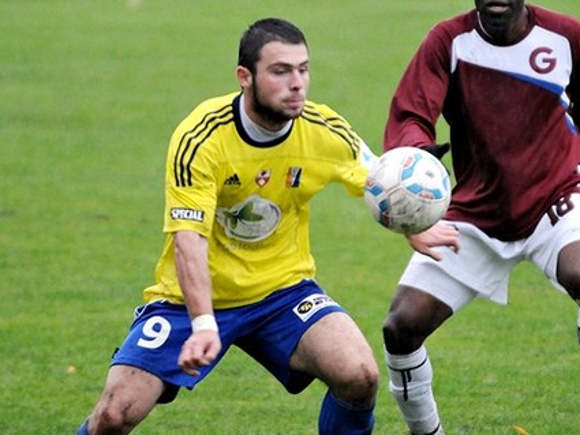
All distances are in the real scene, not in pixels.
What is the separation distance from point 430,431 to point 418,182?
285 cm

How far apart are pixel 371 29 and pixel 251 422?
31655mm

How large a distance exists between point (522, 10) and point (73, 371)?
233 inches

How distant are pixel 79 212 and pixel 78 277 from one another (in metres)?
4.88

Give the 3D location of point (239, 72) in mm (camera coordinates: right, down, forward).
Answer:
(-215, -615, 14270)

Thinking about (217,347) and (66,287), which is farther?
(66,287)

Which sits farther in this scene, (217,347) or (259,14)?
(259,14)

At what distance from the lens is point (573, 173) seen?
55.1 ft

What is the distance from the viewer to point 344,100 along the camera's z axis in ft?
136

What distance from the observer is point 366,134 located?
37596 mm

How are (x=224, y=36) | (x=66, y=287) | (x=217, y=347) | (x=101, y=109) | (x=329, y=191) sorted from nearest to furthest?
(x=217, y=347)
(x=66, y=287)
(x=329, y=191)
(x=101, y=109)
(x=224, y=36)

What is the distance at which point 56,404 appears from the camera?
65.4 ft

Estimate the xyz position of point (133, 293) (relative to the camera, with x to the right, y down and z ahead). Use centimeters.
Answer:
(-121, 59, 2595)

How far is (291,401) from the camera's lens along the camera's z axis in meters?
20.1

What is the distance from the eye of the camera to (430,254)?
14.5 m

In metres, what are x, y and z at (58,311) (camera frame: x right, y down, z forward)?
(-1.71, 0.70, 24.80)

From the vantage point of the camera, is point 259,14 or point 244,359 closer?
point 244,359

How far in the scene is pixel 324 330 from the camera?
14417 millimetres

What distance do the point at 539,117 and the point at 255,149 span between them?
258cm

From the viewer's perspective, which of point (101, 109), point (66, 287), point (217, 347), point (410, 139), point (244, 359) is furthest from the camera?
point (101, 109)

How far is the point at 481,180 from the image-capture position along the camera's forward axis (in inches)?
661

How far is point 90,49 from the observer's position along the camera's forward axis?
160 ft

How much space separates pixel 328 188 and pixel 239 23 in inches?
727
